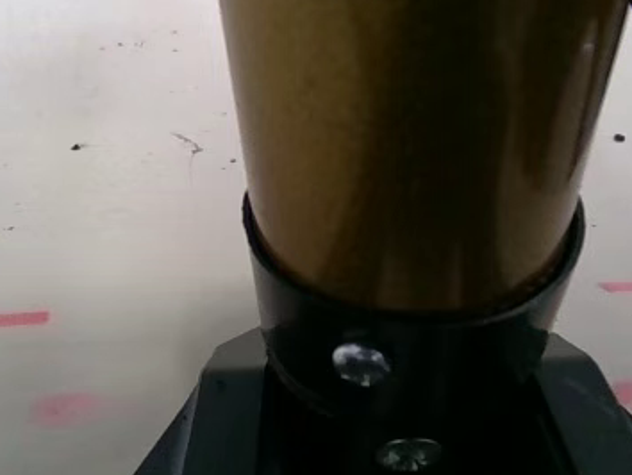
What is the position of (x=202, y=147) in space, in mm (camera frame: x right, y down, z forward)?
(-22, -17, 139)

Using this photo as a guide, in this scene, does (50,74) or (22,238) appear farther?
(50,74)

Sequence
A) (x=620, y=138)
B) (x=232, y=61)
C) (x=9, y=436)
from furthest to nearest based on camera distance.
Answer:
(x=620, y=138), (x=9, y=436), (x=232, y=61)

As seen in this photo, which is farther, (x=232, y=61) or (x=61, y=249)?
(x=61, y=249)

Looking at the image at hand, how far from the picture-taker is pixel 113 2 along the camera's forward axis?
0.178 m

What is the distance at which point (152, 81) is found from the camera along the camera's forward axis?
0.506ft

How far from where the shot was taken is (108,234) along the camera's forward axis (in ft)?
0.398

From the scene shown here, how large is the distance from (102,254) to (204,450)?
62 millimetres

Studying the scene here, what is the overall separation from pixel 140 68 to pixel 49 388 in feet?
0.272

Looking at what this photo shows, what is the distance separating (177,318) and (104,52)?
3.21 inches

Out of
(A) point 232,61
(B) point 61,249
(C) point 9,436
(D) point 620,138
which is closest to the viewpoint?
(A) point 232,61

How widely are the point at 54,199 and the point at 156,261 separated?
0.026 m

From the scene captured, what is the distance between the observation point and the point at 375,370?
6.3 cm

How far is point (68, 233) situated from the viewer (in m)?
0.122

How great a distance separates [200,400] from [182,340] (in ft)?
0.116

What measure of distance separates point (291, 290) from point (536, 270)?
0.84 inches

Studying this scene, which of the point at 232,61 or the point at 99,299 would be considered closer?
the point at 232,61

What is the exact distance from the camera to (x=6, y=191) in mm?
129

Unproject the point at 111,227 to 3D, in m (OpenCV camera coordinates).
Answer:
(-0.036, -0.002, 0.123)

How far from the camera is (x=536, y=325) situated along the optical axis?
6.5 centimetres

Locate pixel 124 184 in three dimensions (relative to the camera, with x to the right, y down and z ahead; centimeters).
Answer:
(-3.6, -1.0, 13.1)

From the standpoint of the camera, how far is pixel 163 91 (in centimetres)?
15.2

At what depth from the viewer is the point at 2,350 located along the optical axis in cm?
10.4
